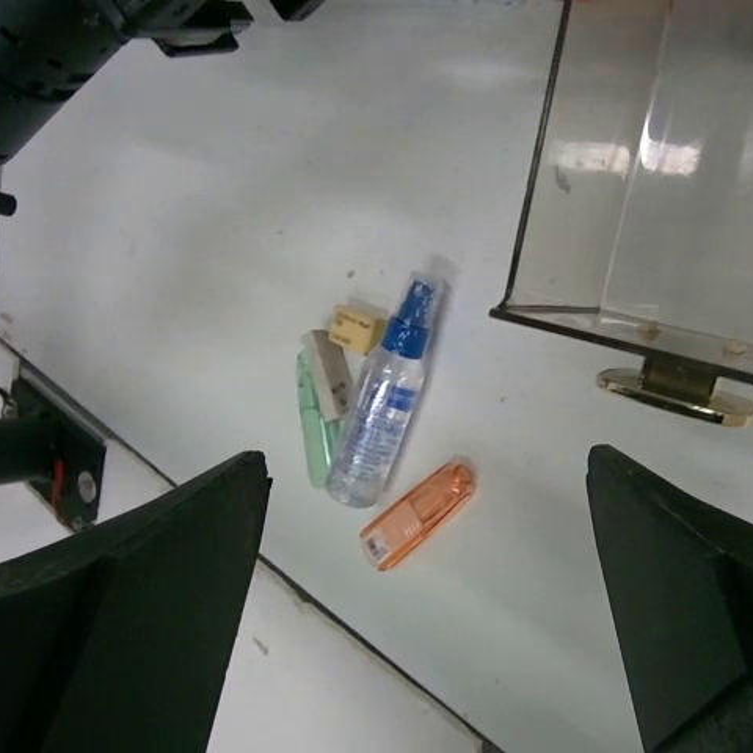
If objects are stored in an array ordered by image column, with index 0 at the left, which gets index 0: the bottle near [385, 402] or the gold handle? the bottle
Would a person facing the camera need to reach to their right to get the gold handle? no
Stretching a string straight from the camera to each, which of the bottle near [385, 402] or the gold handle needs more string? the bottle
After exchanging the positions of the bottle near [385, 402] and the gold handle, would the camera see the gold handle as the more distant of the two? yes
